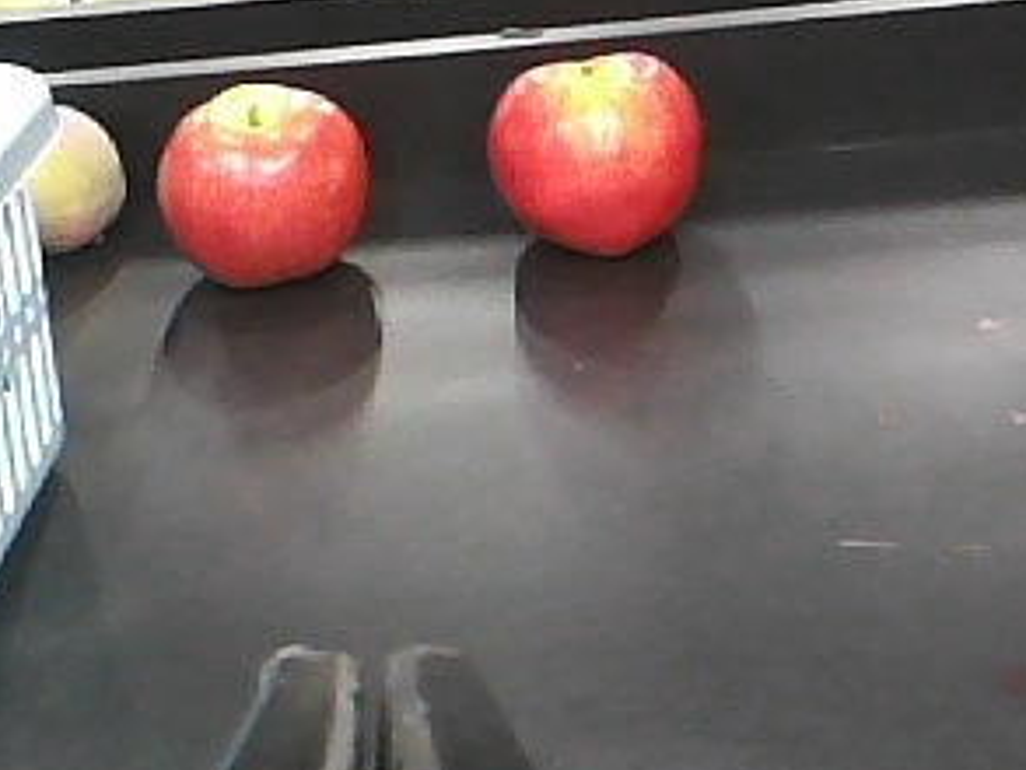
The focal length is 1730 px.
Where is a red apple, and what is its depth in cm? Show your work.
Pixel: (597, 138)
Edge pixels: (488, 154), (702, 154)
Size in the image = 702 − 488 = 214 px
Actual size ≈ 9.7 cm
Depth = focal length × actual size / size in the image = 1730 × 9.7 / 214 = 78.4 cm
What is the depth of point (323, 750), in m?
0.100
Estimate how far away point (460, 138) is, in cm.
90.2
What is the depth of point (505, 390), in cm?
70.4
